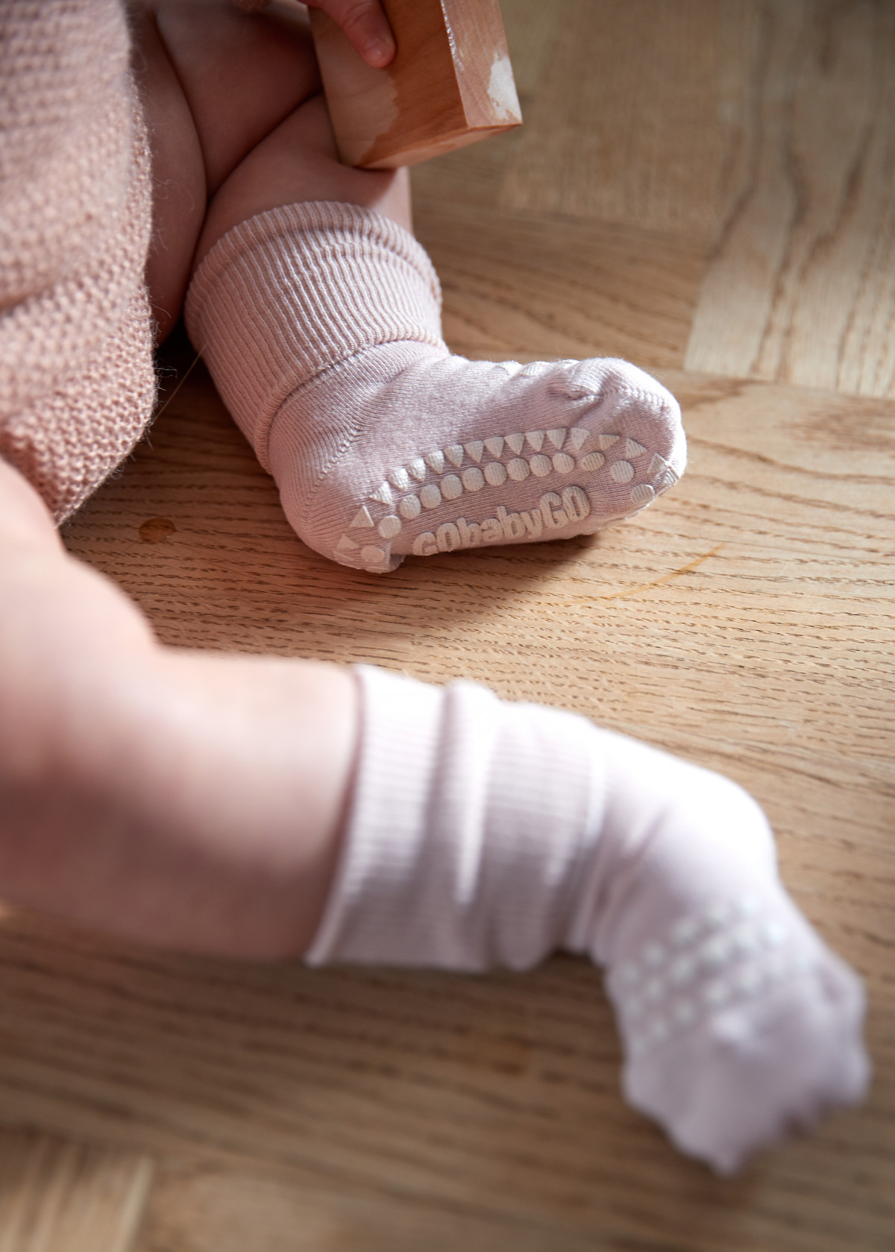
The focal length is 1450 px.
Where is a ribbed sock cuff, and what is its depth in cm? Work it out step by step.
Position in the image: (304, 302)
Opposite edges: (204, 354), (417, 244)
Size in the image = √((417 - 204)² + (354 - 244)²) = 240 px
True size ≈ 6.3 cm
Depth = focal length × true size / size in the image = 1450 × 6.3 / 240 = 38.1 cm
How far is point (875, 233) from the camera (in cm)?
46.8
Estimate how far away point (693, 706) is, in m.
0.350
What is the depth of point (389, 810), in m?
0.276
